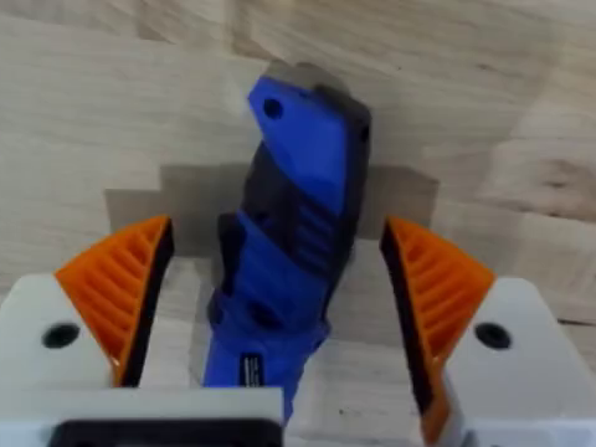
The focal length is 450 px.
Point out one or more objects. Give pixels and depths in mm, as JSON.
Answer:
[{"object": "screwdriver", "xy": [289, 248], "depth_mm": 175}]

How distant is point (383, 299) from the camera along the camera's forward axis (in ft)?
0.779

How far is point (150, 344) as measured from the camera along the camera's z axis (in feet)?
0.805

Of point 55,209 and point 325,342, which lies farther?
point 325,342

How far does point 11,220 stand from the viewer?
0.675ft

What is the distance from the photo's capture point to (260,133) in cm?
19.3

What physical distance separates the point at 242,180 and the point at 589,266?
17.4cm

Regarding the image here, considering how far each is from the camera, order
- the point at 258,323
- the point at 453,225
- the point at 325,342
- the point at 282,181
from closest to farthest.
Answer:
the point at 282,181 < the point at 258,323 < the point at 453,225 < the point at 325,342

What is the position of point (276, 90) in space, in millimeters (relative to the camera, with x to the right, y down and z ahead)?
(-8, -49, 165)

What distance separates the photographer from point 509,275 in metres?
0.233

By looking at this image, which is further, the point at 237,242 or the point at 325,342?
the point at 325,342

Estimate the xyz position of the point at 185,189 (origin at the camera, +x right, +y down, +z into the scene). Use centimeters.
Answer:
(-5.1, -1.6, 20.3)

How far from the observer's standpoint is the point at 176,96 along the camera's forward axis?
18.4 centimetres

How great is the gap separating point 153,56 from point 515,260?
0.191 m

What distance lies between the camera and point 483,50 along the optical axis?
7.18 inches

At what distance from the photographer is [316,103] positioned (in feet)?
0.532

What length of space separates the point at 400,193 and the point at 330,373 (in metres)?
0.115

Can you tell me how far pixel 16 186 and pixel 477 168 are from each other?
0.207 metres
